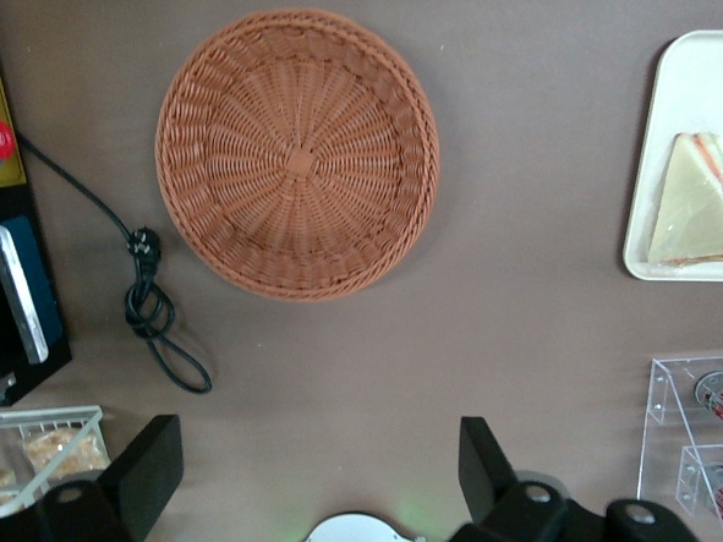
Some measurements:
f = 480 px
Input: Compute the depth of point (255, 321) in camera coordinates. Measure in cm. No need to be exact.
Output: 60
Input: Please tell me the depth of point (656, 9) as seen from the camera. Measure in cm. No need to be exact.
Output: 48
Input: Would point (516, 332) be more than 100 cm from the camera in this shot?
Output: no
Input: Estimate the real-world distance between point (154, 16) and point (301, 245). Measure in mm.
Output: 287
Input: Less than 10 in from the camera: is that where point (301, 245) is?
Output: no
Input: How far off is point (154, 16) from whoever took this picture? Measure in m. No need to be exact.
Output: 0.50
